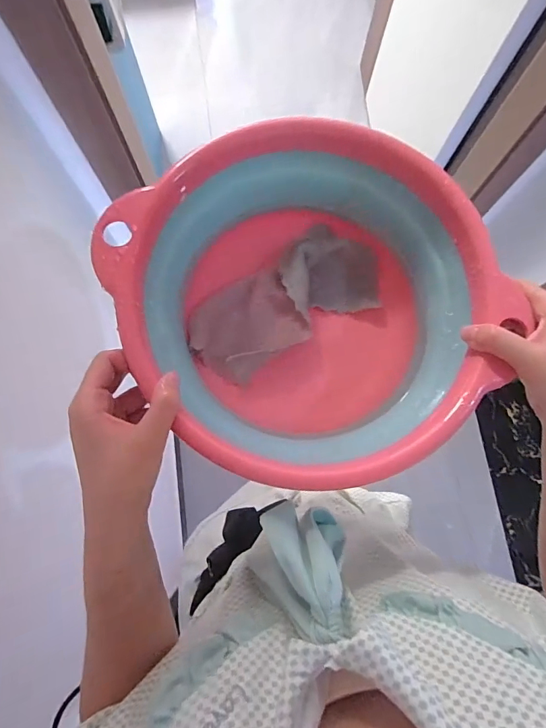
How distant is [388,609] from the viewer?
0.248m

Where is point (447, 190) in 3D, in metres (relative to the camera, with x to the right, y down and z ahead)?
(0.130, -0.130, 0.304)

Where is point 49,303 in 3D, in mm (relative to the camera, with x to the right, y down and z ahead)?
(-371, -100, 676)

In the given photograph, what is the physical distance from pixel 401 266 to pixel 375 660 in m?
0.285

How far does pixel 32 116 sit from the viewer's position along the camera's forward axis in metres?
0.607

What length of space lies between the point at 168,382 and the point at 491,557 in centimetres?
46.5

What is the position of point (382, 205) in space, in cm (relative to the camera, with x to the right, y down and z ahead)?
(9.3, -13.4, 34.3)

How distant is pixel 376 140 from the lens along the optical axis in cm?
31.2

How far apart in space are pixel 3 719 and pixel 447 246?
546 millimetres

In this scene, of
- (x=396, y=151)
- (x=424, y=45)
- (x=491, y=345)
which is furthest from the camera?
(x=424, y=45)

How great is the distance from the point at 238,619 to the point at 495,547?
38.6 centimetres

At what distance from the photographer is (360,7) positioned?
207.5cm

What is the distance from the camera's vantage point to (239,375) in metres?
0.343

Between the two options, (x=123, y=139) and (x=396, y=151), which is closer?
(x=396, y=151)

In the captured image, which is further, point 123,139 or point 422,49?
point 422,49

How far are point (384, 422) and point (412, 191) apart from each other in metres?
0.184

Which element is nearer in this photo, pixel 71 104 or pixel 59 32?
pixel 59 32

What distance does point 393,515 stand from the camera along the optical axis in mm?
520

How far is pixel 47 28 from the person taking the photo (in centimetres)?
50.9

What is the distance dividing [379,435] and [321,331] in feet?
0.361

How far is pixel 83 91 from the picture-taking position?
59.7cm

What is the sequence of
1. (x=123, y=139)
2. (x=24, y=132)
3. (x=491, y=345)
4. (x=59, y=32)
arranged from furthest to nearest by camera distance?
(x=123, y=139) → (x=24, y=132) → (x=59, y=32) → (x=491, y=345)

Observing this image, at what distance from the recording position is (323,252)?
0.365 m
